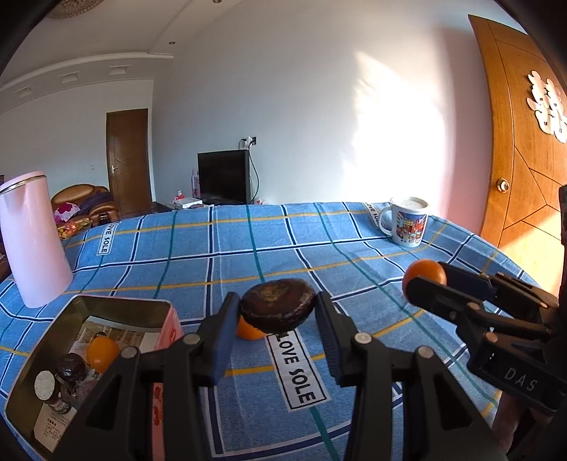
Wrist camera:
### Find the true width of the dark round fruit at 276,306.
about 3.9 centimetres

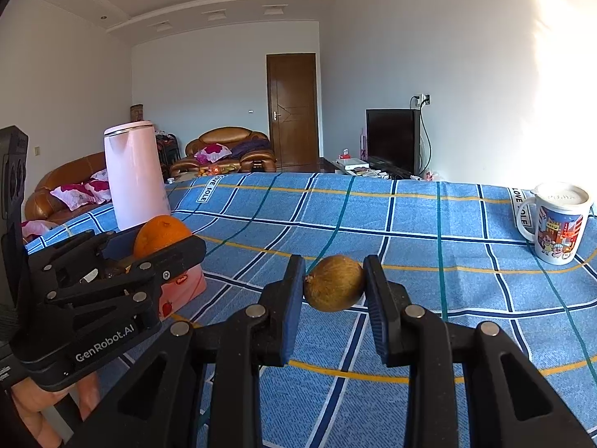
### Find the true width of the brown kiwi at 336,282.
about 2.8 centimetres

